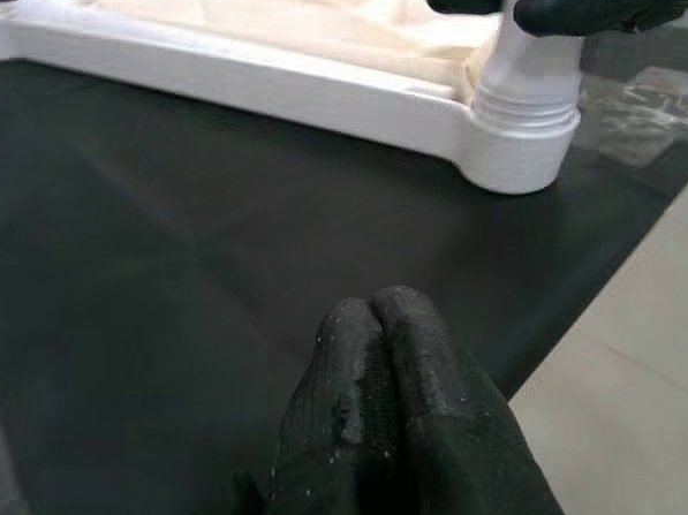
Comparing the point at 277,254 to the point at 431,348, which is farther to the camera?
the point at 277,254

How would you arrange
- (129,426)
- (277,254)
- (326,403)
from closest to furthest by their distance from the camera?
(326,403), (129,426), (277,254)

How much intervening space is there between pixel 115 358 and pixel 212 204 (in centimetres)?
11.7

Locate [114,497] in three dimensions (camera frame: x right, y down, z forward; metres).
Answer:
(-0.080, 0.083, 0.162)

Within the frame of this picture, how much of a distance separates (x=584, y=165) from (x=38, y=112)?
0.41 metres

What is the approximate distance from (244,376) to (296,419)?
145mm

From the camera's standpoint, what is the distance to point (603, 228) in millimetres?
261

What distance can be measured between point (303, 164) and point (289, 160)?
0.01 metres

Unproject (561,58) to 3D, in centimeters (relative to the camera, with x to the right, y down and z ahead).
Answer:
(10.7, -9.8, 23.0)

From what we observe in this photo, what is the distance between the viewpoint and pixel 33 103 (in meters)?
0.39

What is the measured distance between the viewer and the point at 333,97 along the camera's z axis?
0.32 metres

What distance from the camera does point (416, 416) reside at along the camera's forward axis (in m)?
0.06

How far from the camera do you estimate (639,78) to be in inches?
14.96

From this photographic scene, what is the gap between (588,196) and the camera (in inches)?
11.05

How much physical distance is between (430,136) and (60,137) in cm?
27.1

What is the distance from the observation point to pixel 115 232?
0.27 meters

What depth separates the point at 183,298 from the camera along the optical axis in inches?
9.30

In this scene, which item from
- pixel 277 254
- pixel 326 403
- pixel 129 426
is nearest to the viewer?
pixel 326 403

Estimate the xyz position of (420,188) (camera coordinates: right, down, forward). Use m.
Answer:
(0.048, -0.044, 0.296)

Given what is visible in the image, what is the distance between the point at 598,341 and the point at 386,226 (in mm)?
123

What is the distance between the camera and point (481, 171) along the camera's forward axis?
0.929ft

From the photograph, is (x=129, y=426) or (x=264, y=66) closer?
(x=129, y=426)

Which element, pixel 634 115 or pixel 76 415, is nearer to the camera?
pixel 76 415
